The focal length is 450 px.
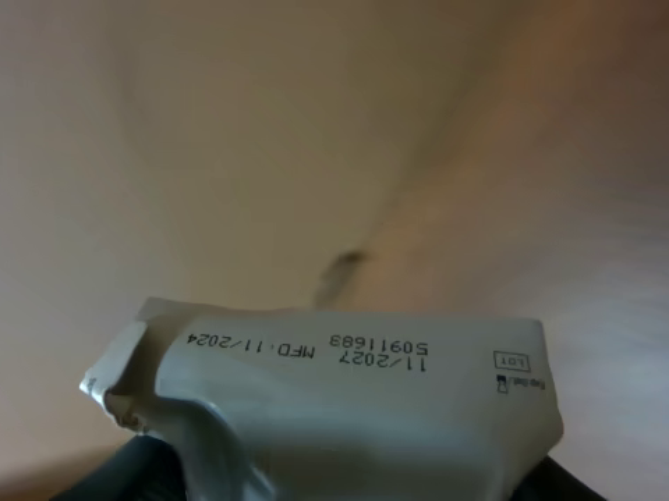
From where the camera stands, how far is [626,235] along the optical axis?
0.123 m

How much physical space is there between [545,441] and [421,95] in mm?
155

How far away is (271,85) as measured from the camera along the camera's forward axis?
0.165 metres

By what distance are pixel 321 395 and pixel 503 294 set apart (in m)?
0.124

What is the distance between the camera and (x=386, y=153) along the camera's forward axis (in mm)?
222

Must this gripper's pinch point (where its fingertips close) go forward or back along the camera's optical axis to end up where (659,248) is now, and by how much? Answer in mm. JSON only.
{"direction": "forward", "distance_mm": 20}

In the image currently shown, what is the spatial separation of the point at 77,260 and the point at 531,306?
0.222 meters

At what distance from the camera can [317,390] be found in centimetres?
6.8

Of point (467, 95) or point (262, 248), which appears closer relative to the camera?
point (467, 95)

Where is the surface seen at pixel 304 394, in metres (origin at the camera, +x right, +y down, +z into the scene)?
(-0.005, 0.022, 0.068)

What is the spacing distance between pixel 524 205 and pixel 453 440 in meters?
0.113

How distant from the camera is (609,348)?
132 mm

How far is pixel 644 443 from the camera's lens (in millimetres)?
126

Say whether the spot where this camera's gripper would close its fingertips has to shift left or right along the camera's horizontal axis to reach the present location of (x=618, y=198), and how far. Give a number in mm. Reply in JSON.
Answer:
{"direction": "right", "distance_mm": 78}

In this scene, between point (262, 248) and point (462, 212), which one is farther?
point (262, 248)

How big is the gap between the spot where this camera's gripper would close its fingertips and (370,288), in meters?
0.197

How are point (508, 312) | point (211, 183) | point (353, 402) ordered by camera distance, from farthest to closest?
point (211, 183), point (508, 312), point (353, 402)

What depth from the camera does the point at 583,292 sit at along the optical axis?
13.8 cm

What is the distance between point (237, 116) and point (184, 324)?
0.116m

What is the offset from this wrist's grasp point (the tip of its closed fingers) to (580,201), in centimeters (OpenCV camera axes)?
(7.4, -4.9, 4.0)

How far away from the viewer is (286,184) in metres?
0.224

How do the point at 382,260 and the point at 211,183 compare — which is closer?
the point at 211,183

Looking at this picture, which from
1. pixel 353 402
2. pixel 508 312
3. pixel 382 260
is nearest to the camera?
pixel 353 402

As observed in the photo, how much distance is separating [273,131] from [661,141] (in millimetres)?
133

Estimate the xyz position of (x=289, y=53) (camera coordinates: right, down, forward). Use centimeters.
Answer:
(-1.5, -6.8, 15.4)

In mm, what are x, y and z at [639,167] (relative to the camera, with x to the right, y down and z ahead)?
(79, -22, 117)

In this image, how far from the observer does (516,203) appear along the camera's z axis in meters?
0.160
